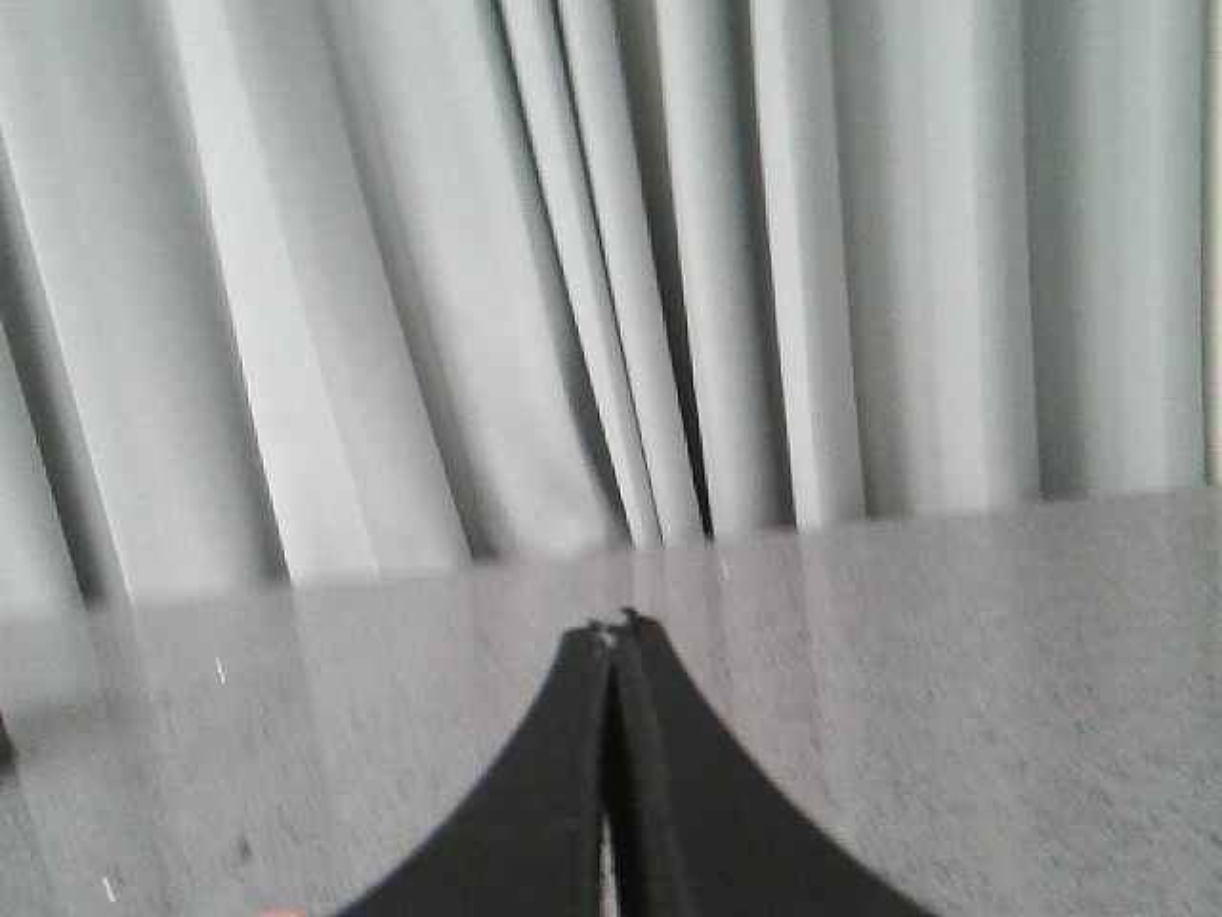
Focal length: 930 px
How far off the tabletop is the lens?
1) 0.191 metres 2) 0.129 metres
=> 1)
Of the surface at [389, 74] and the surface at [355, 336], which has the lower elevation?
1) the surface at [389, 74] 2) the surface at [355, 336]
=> 2)
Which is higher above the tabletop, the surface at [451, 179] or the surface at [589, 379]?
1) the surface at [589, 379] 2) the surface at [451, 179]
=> 2)
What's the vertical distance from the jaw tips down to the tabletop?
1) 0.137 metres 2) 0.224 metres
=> 1)
